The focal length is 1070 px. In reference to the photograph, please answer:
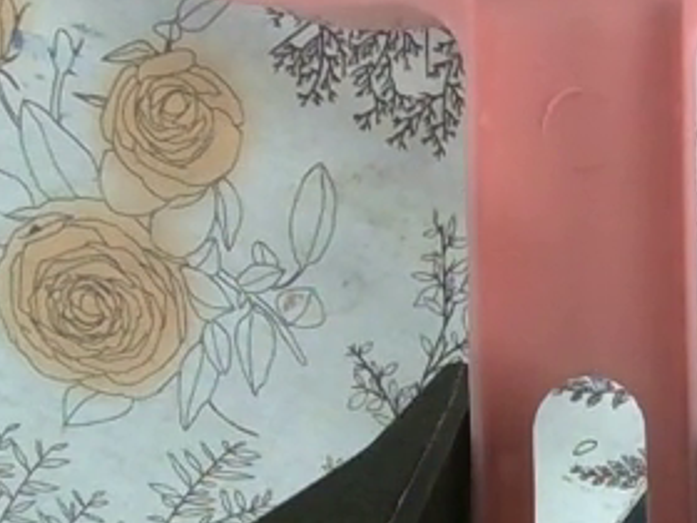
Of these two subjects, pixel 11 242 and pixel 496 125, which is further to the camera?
pixel 11 242

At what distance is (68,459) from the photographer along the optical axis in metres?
0.241

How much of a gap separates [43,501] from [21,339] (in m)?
0.037

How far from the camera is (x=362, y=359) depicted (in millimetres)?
217

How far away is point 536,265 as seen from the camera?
0.397ft

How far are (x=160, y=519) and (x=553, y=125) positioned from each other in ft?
0.496

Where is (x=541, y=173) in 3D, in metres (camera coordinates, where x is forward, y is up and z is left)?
(0.122, 0.010, -0.022)

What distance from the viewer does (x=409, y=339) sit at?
8.39 inches

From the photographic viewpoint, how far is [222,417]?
22.9 centimetres

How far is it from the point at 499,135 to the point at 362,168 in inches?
3.24

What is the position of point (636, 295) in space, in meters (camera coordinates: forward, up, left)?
(0.119, -0.004, -0.033)

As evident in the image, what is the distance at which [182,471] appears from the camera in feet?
0.773

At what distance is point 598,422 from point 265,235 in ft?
0.244

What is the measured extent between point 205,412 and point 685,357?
0.132 meters

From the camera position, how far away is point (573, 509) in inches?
8.53

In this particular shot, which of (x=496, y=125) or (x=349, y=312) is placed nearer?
(x=496, y=125)

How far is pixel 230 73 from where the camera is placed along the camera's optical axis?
0.204 meters

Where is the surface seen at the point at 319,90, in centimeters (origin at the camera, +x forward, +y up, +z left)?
(20.1, 3.1, 0.4)

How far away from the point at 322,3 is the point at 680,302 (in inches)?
2.16

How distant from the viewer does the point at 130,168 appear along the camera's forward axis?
0.215 m
